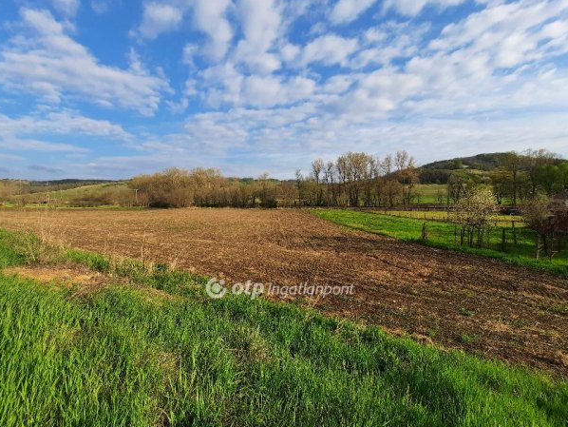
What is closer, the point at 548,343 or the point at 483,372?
the point at 483,372

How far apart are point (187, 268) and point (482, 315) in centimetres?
1337

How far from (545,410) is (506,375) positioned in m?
1.41

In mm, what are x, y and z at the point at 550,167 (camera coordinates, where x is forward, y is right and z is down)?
(72871, 63545, -10809)

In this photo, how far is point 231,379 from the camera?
3843 mm

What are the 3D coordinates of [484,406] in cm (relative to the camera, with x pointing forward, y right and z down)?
(405, 266, 256)

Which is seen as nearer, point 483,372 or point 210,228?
point 483,372

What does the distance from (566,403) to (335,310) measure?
6455 millimetres

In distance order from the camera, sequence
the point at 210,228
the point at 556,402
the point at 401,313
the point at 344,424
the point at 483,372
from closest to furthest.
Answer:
the point at 344,424 → the point at 556,402 → the point at 483,372 → the point at 401,313 → the point at 210,228

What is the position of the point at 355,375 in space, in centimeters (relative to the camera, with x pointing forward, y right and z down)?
(483, 114, 257)

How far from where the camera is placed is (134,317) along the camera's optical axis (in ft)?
18.7

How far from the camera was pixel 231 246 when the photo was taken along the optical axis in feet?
80.0

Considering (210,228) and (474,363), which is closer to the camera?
(474,363)

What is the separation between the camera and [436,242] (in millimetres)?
27932

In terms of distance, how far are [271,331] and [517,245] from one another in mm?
29105

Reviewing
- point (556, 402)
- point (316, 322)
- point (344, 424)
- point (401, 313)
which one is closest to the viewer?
point (344, 424)

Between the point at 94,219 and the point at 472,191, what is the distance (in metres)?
56.3

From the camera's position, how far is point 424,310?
1115 cm

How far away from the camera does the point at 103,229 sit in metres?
36.0

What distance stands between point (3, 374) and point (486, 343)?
33.8ft

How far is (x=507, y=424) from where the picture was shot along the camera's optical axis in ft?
12.0

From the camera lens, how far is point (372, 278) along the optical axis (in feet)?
51.4

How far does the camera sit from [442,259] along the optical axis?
21458 mm
